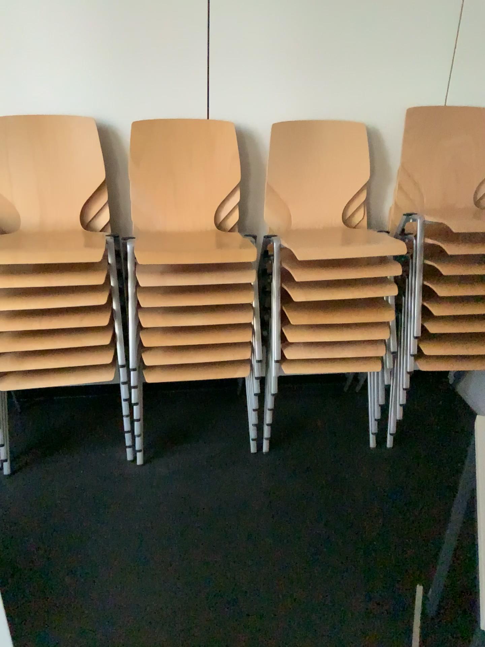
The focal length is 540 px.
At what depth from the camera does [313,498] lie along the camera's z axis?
6.81 ft

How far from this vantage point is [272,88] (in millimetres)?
2154

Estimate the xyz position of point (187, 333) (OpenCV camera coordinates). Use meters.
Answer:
(-0.20, 0.06, 1.96)

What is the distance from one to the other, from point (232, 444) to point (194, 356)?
0.57m

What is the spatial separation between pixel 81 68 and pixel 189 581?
6.12ft

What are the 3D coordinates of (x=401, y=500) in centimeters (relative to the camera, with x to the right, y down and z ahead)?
(62, 71, 208)

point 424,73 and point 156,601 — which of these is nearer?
point 156,601

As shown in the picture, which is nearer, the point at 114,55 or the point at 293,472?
the point at 114,55

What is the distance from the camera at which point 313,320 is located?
2.01m

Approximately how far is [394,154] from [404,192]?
17 cm

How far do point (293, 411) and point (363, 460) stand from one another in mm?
429

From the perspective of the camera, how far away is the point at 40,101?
6.76ft

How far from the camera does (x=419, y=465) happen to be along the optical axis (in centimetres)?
227

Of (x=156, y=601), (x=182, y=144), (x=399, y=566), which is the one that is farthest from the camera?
(x=182, y=144)

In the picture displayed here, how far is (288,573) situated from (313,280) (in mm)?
994

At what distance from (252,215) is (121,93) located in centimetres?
72

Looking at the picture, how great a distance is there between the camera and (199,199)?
216 cm

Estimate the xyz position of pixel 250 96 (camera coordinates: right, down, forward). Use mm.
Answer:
(35, -885, 2156)

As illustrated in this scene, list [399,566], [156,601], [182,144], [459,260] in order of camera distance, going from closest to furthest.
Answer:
[156,601] < [399,566] < [459,260] < [182,144]

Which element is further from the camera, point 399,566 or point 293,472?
point 293,472

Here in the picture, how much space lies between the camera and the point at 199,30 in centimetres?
203

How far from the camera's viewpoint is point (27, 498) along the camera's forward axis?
6.64ft

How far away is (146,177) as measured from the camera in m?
2.11
